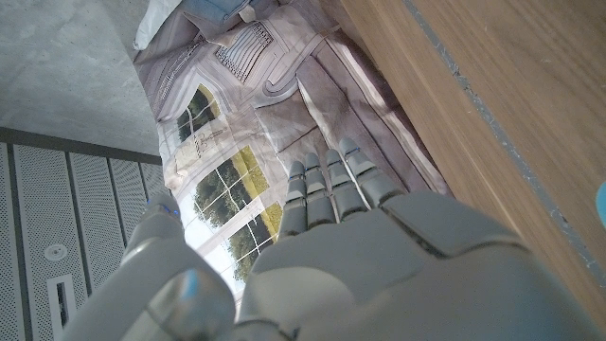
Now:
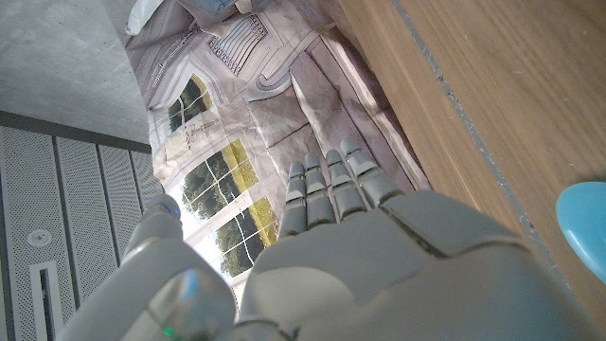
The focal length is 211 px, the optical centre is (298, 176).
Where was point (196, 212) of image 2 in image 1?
[208, 220]
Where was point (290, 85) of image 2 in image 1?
[296, 90]
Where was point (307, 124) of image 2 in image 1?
[315, 127]
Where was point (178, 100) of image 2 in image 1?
[186, 111]
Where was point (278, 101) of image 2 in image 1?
[286, 106]
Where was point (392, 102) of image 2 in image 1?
[402, 101]
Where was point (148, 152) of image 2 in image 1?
[158, 163]
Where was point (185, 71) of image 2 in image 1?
[192, 82]
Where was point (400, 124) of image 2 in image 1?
[410, 122]
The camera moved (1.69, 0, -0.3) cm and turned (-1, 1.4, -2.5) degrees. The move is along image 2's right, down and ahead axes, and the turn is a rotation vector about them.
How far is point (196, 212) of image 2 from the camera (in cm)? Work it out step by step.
Match in image 1: (208, 220)
Lens distortion: small
With the camera's turn undone = (208, 220) rotated by (1, -1.4, 2.5) degrees = (200, 213)
Shift in x = 200 − 196 = 4 px, too small to triangulate
Depth by eye ≈ 68.3 cm
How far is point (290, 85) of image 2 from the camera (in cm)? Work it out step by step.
Match in image 1: (296, 90)
Lens distortion: small, but non-square pixels can throw off triangulation
Depth by eye ≈ 69.3 cm
